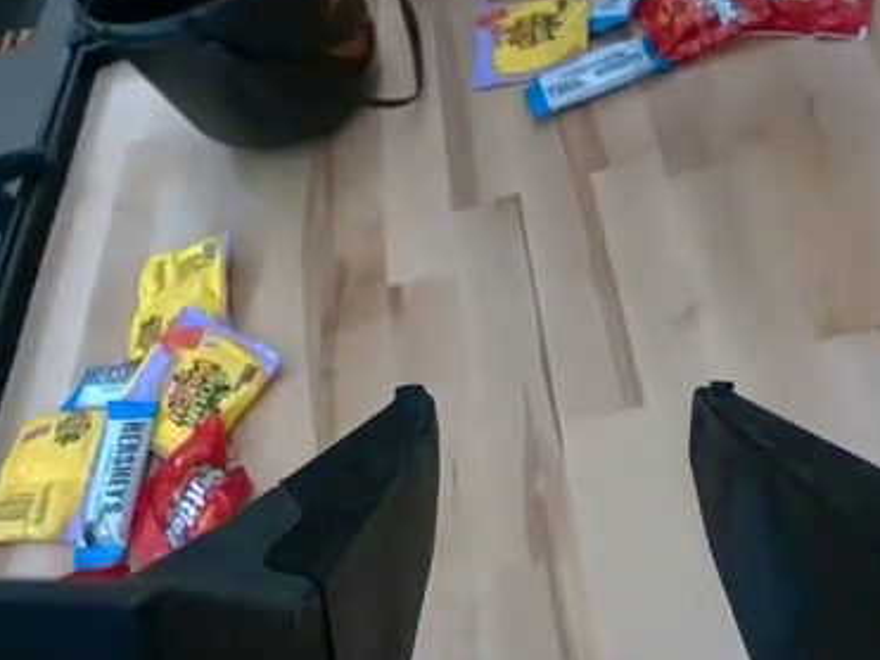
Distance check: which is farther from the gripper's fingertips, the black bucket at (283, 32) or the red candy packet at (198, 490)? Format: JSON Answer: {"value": "black bucket"}
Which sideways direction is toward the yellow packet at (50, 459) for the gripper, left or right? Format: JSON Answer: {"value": "left"}
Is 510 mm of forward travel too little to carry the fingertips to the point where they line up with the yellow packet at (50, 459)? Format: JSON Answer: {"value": false}
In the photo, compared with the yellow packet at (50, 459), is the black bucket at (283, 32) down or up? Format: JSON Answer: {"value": "up"}
